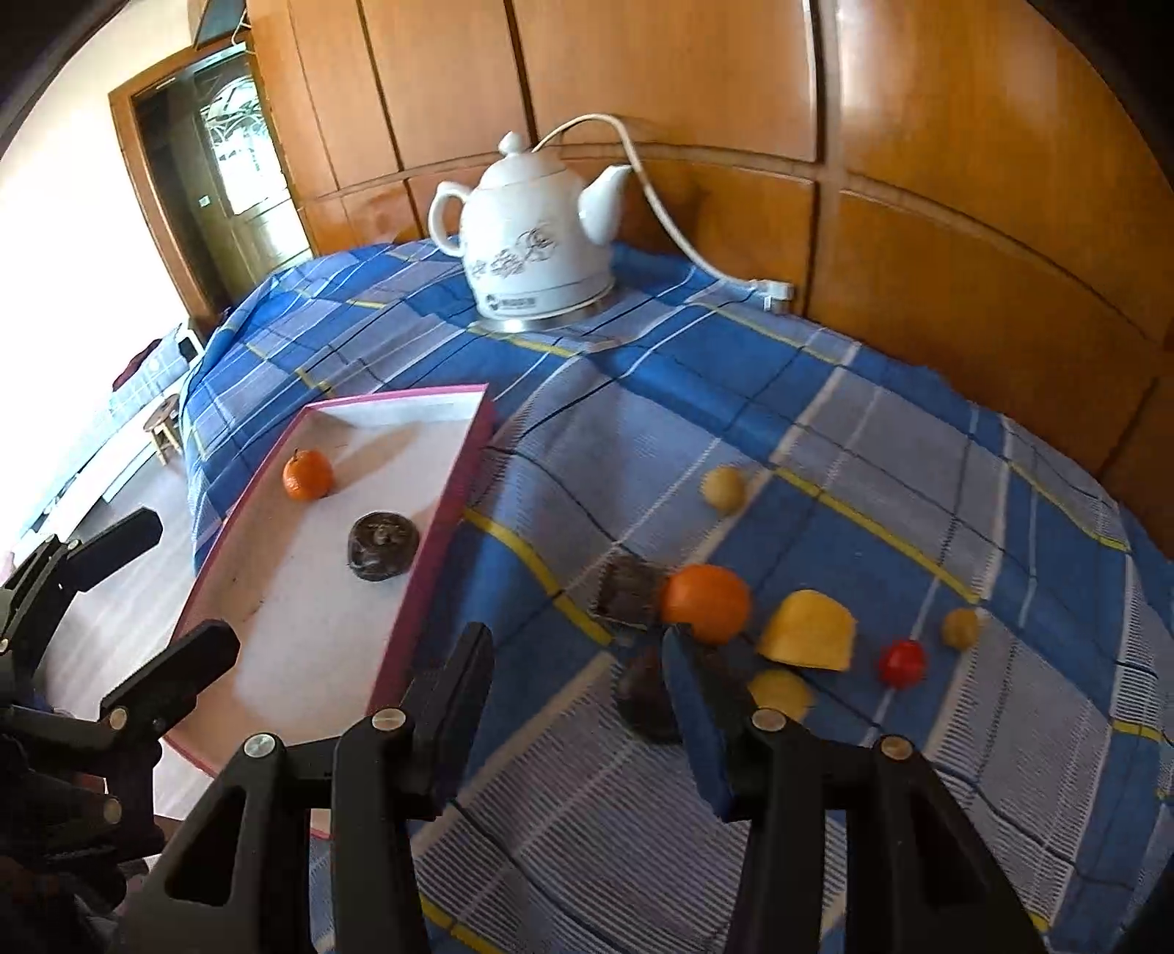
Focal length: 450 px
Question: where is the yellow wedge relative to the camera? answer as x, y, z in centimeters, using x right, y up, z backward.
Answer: (10.6, -5.5, -18.4)

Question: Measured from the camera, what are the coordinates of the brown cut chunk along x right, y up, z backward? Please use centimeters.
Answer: (2.2, -3.6, -20.0)

